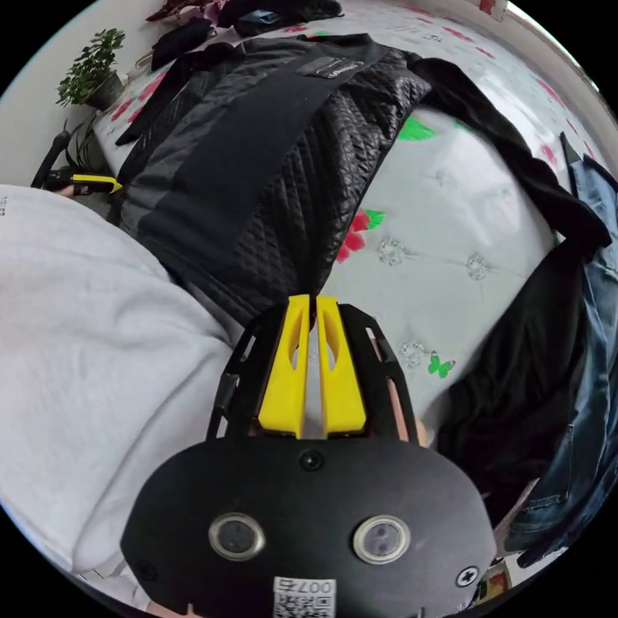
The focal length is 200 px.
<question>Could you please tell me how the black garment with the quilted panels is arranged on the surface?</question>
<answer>Spread out flat</answer>
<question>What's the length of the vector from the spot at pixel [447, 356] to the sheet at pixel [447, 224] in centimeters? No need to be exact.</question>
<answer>20 centimetres</answer>
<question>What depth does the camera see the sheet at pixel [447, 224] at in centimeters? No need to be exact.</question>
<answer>25 centimetres</answer>
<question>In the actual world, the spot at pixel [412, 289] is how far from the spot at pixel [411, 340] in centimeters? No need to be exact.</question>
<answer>7 centimetres</answer>
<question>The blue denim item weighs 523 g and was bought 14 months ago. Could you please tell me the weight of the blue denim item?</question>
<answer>523 g</answer>
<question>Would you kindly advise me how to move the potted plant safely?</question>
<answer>Hold it firmly by the pot and keep it upright so that the soil doesn't spill.</answer>
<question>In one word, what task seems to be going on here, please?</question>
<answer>Folding</answer>
